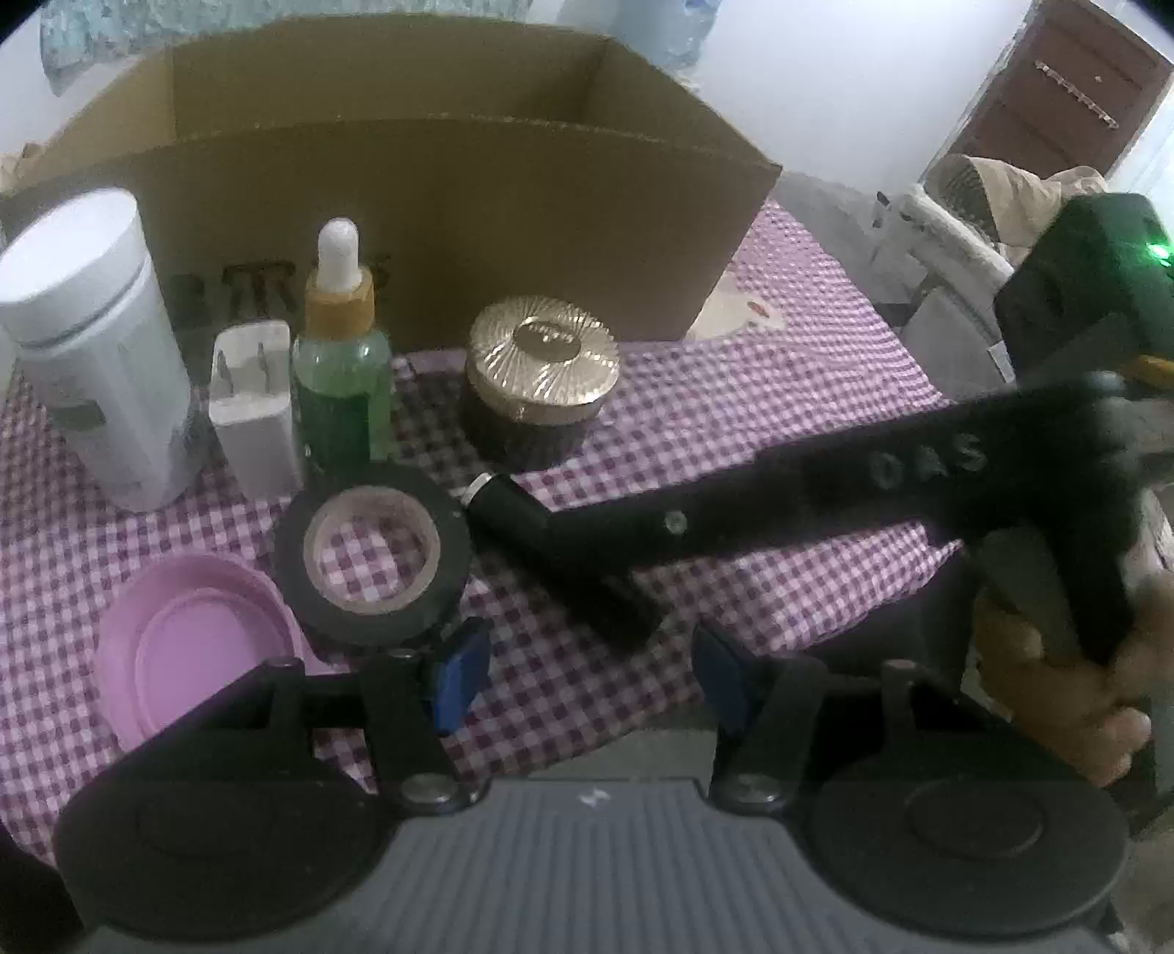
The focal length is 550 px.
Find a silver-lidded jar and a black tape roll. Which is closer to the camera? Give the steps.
Silver-lidded jar: at (540, 365), depth ~ 18.6 cm
Black tape roll: at (409, 617), depth ~ 15.9 cm
Comparison: 15.9 < 18.6
Closer to the camera: black tape roll
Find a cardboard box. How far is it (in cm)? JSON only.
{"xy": [495, 160], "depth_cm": 15.7}
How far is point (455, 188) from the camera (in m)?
0.162
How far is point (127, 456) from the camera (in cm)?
13.0
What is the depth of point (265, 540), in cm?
16.7
